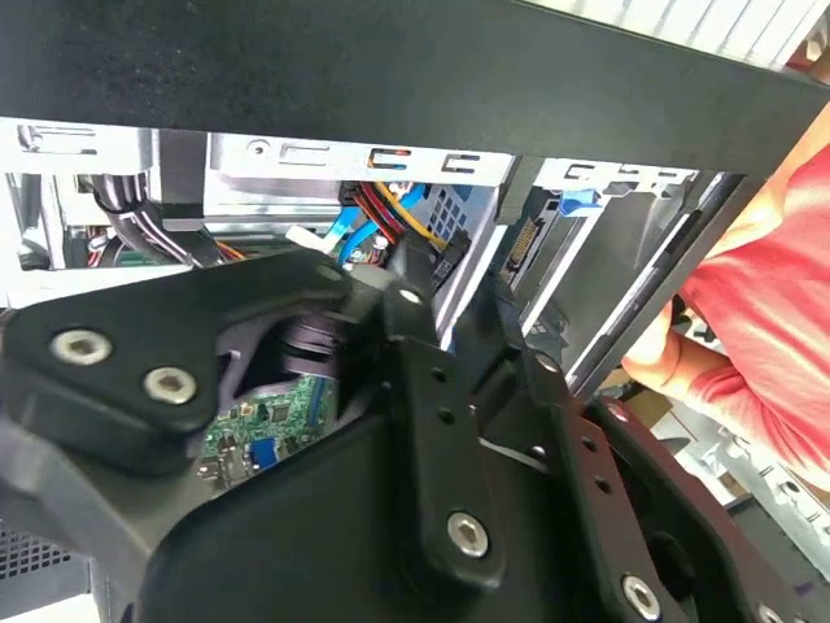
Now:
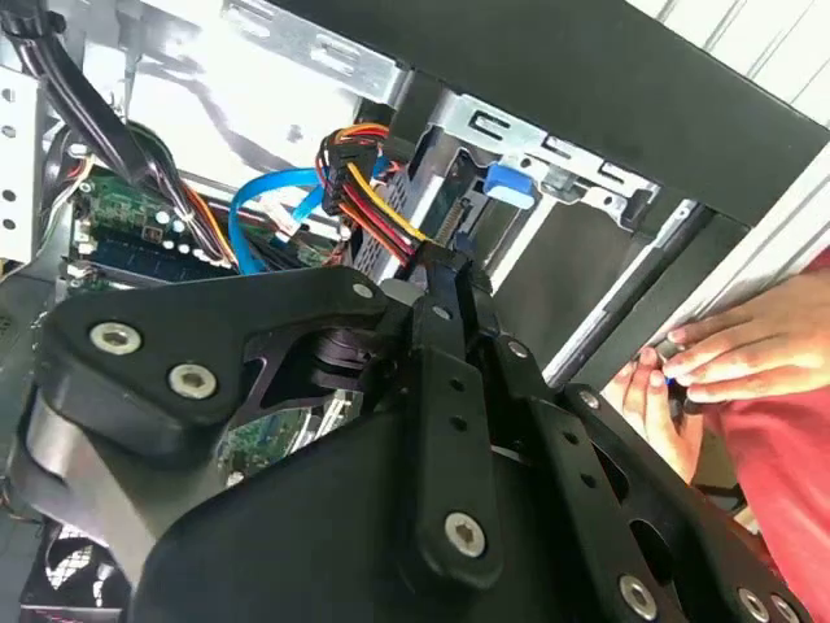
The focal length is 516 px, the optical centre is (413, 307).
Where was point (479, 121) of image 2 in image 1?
[571, 171]
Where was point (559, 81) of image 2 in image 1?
[641, 126]
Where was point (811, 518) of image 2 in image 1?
[759, 330]
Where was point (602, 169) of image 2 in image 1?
[661, 172]
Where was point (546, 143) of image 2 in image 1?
[621, 169]
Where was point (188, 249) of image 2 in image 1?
hidden
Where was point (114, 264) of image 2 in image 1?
hidden
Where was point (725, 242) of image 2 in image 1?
[749, 193]
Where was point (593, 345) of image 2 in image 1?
[645, 297]
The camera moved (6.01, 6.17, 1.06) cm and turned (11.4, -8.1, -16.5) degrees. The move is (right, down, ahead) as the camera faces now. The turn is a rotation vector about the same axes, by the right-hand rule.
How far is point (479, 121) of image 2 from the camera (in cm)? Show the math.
Same point in image 1: (571, 171)
Lens distortion: small
With the camera's turn undone = (571, 171) rotated by (-11.4, 8.1, 16.5) degrees = (669, 333)
Parallax in y = 333 - 121 = 212 px
Pixels from centre = 333 - 307 = 26 px
Depth = (focal length * move down - pixels from centre * move ahead) / parallax = (516 * 6.17 - 26 * 1.06) / 212 = (3183.72 - 27.56) / 212 = 3156.16 / 212 = 14.9 cm
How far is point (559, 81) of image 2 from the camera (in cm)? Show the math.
Same point in image 1: (641, 126)
Lens distortion: small
With the camera's turn undone = (641, 126) rotated by (-11.4, 8.1, 16.5) degrees = (754, 309)
Parallax in y = 309 - 81 = 228 px
Pixels from centre = 309 - 307 = 2 px
Depth = (focal length * move down - pixels from centre * move ahead) / parallax = (516 * 6.17 - 2 * 1.06) / 228 = (3183.72 - 2.12) / 228 = 3181.6 / 228 = 14.0 cm
